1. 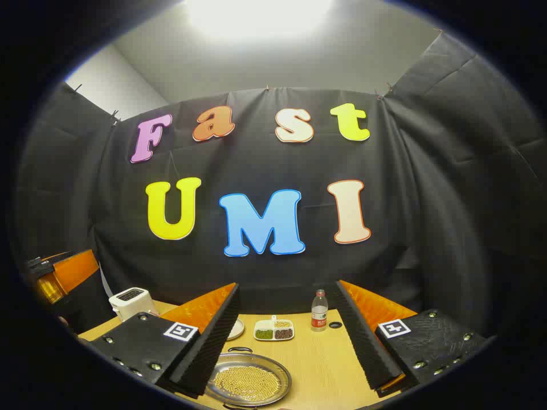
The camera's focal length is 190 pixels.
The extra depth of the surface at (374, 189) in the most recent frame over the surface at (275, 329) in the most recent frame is 0.158 m.
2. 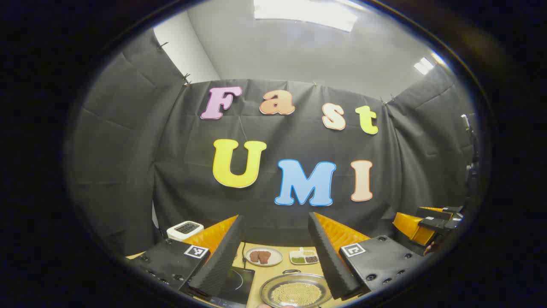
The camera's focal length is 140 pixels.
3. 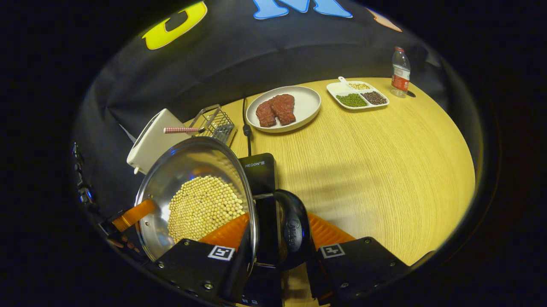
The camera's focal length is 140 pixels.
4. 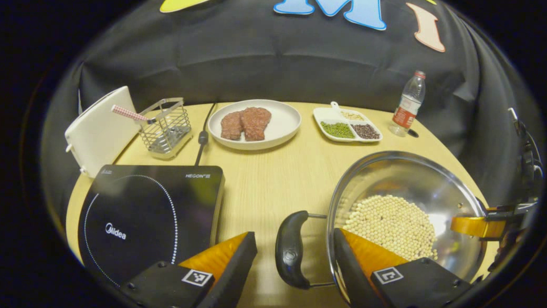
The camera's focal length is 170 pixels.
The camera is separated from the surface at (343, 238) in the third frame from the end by 0.084 m.
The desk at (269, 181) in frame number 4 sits 0.263 m from the camera.
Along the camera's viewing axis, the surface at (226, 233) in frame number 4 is 0.189 m out.
